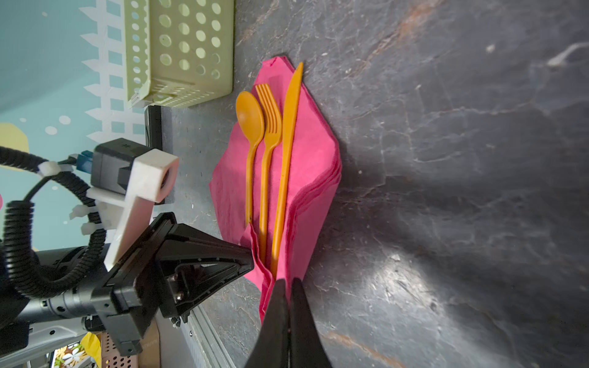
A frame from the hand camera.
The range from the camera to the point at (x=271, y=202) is 19cm.
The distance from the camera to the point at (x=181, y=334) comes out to 46cm.
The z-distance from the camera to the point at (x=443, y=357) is 10cm.
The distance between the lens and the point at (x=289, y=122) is 16cm.
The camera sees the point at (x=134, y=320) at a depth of 15cm.
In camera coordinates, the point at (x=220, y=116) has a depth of 27cm.
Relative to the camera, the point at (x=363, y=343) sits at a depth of 13cm.
